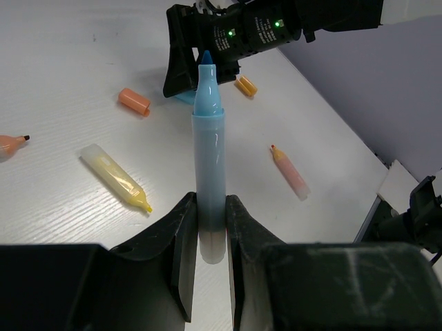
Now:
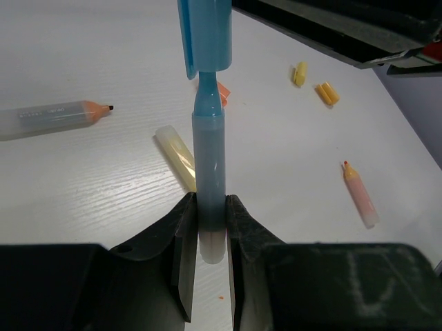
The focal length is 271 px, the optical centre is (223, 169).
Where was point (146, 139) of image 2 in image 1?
[72, 162]
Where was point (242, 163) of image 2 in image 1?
[174, 166]
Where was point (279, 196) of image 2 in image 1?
hidden
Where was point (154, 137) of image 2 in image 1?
[80, 158]
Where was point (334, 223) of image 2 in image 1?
[271, 202]
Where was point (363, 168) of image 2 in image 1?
[290, 148]
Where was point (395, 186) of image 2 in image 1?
[320, 158]
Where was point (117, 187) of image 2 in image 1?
[48, 215]
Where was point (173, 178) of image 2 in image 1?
[107, 194]
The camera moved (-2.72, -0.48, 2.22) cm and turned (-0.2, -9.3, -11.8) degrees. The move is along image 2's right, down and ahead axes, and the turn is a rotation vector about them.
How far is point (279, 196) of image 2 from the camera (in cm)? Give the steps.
In image 1: hidden, so can't triangulate
Depth by eye ≈ 34.7 cm
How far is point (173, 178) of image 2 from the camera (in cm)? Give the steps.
In image 1: (107, 194)
Lens distortion: small
Without the rotation = (107, 194) rotated by (0.2, 9.3, 11.8) degrees = (153, 173)
Disparity in x = 153 − 173 = -20 px
Pixels from centre = 153 − 223 = -70 px
Depth = (focal length × move right − pixels from centre × move ahead) ÷ disparity = (271 × (-2.72) − (-70) × 2.22) ÷ (-20) = (-737.12 − (-155.4)) ÷ (-20) = -581.72 ÷ (-20) = 29.1 cm
